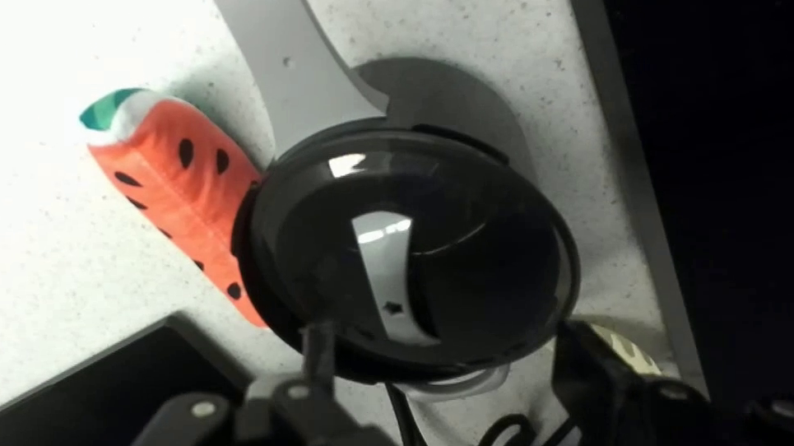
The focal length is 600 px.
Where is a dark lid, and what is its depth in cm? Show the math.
Pixel: (406, 244)
Edge pixels: (238, 255), (575, 255)
Apparent size = 575 − 238 = 337 px
Real size ≈ 11.1 cm
Distance = focal length × real size ÷ apparent size = 600 × 11.1 ÷ 337 = 19.8 cm
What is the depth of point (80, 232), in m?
0.329
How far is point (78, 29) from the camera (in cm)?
25.8
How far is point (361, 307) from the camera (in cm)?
20.6
